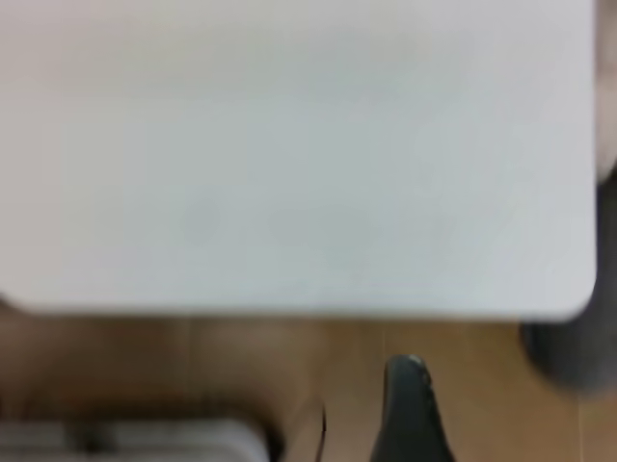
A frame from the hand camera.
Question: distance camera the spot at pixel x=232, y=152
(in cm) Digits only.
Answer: 42

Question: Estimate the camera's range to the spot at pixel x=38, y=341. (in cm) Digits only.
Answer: 45

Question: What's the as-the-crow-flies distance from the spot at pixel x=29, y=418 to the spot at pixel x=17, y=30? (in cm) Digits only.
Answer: 29

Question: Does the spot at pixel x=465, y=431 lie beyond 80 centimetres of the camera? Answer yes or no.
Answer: no

